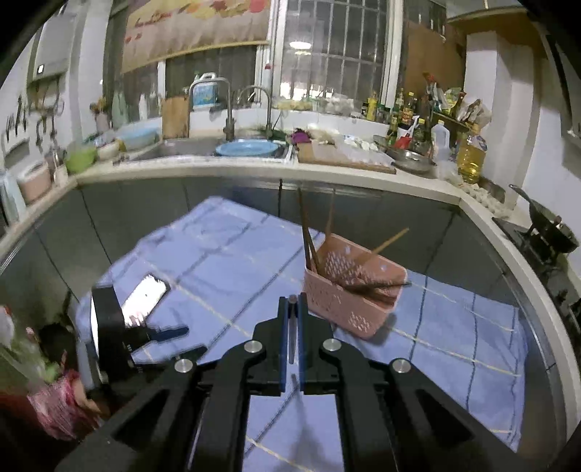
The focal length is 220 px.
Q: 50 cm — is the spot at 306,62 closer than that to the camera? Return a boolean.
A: False
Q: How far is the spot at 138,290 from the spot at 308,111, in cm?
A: 112.8 cm
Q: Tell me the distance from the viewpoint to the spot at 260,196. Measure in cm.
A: 79.7 cm
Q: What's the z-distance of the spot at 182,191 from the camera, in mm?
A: 792 mm
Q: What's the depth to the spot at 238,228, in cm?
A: 59.9 cm
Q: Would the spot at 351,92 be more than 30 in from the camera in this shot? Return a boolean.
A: True
